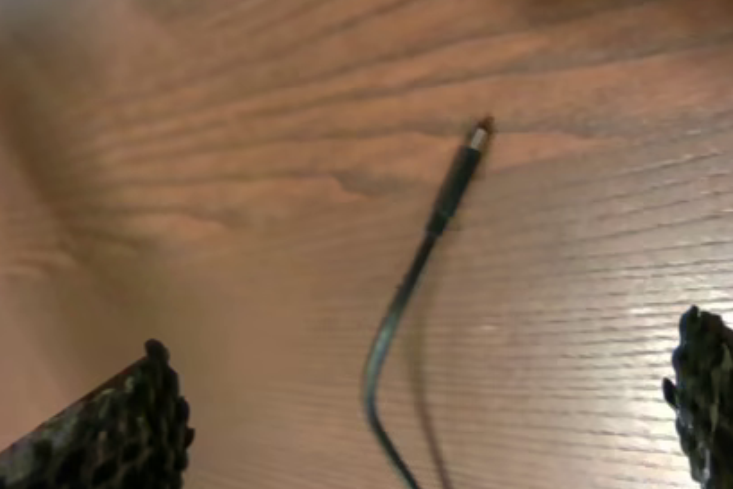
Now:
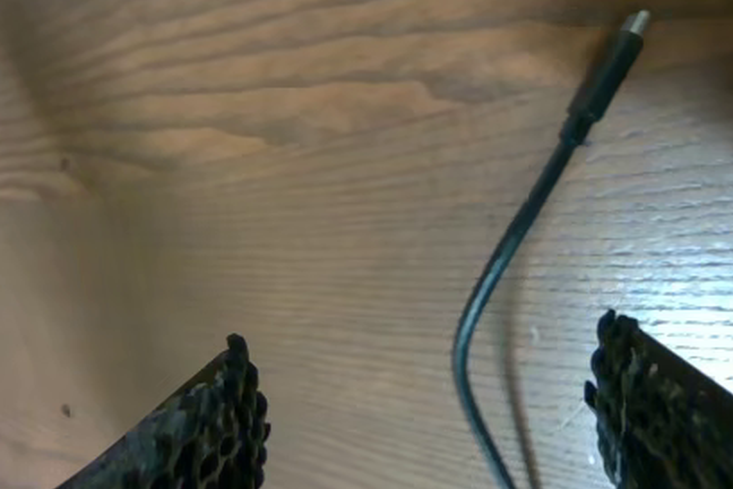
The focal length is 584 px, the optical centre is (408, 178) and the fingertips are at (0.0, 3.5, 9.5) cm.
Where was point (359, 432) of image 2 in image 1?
[315, 469]
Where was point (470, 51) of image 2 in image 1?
[368, 154]
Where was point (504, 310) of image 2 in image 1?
[415, 362]
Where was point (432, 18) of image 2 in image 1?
[339, 128]
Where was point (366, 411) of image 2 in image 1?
[318, 451]
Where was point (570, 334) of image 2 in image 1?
[469, 378]
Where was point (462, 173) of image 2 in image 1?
[373, 251]
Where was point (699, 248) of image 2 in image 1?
[550, 308]
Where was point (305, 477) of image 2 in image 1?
out of view
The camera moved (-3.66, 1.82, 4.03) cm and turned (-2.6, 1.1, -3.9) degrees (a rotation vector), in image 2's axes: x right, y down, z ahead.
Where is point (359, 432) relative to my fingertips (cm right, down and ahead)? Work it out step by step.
In image 1: (315, 469)
Lens distortion: small
Corrected for the turn = (315, 469) rotated by (2.6, -1.1, 3.9) degrees = (287, 430)
Disparity in x = 287 - 359 = -72 px
Pixels from centre = 287 - 408 = -121 px
Depth = (focal length * move right - pixels from centre * move ahead) / disparity = (584 * (-3.66) - (-121) * 4.03) / (-72) = (-2137.44 - (-487.63)) / (-72) = -1649.81 / (-72) = 22.9 cm
Right of the camera = (x - centre x) * depth / focal length = (359 - 408) * 22.9 / 584 = -1.9 cm
Down from the camera = (y - centre y) * depth / focal length = (432 - 178) * 22.9 / 584 = 10.0 cm
From the fingertips = (right, down, depth) - fingertips = (-1.9, 10.0, 22.9) - (0.0, 3.5, 9.5) = (-1.9, 6.5, 13.4) cm
If I closed now, would that point be between the fingertips? no
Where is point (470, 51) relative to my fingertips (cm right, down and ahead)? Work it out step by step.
In image 1: (368, 154)
Lens distortion: small
Corrected for the turn = (368, 154) rotated by (2.6, -1.1, 3.9) degrees = (359, 124)
Disparity in x = 359 - 470 = -111 px
Pixels from centre = 359 - 408 = -49 px
Depth = (focal length * move right - pixels from centre * move ahead) / disparity = (584 * (-3.66) - (-49) * 4.03) / (-111) = (-2137.44 - (-197.47)) / (-111) = -1939.97 / (-111) = 17.5 cm
Right of the camera = (x - centre x) * depth / focal length = (470 - 408) * 17.5 / 584 = 1.9 cm
Down from the camera = (y - centre y) * depth / focal length = (51 - 178) * 17.5 / 584 = -3.8 cm
From the fingertips = (right, down, depth) - fingertips = (1.9, -3.8, 17.5) - (0.0, 3.5, 9.5) = (1.9, -7.3, 8.0) cm
If I closed now, would that point be between the fingertips? no
